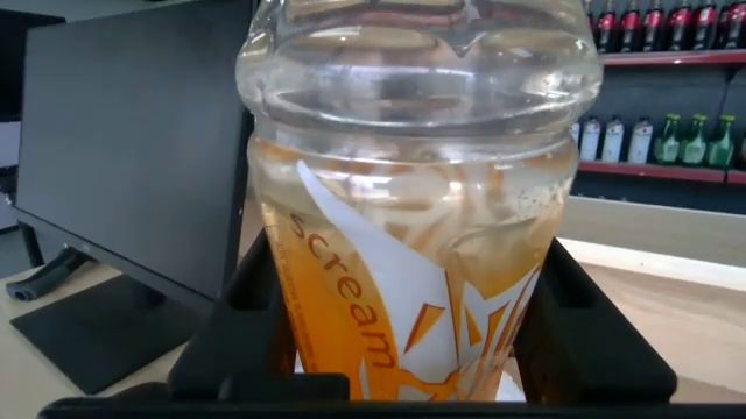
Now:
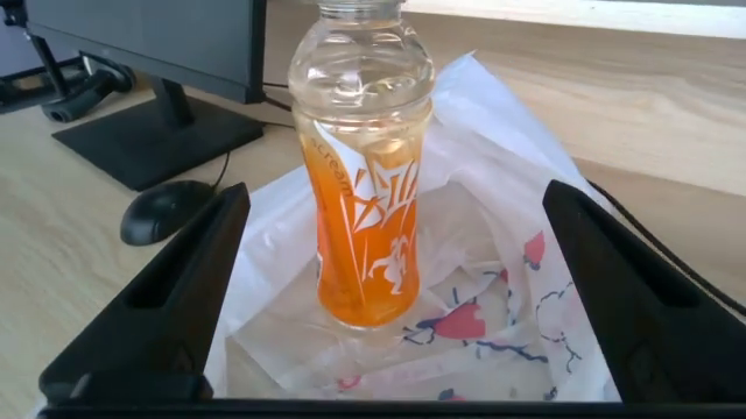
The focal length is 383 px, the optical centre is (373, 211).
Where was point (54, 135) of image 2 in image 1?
[12, 322]
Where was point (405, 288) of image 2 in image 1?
out of view
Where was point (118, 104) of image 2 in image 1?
[89, 276]
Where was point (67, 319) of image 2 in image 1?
out of view
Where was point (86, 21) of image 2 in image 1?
[71, 218]
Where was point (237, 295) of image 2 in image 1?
out of view
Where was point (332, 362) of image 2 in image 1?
out of view
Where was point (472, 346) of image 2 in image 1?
out of view
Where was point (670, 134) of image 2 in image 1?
hidden
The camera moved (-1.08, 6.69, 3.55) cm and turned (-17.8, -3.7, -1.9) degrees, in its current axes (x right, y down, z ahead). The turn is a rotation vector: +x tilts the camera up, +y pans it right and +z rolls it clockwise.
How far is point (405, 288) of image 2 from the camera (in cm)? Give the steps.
Same point in image 1: out of view, so can't triangulate
Depth ~ 23.2 cm
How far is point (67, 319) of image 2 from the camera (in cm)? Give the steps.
Same point in image 1: out of view, so can't triangulate
Depth ~ 27.3 cm
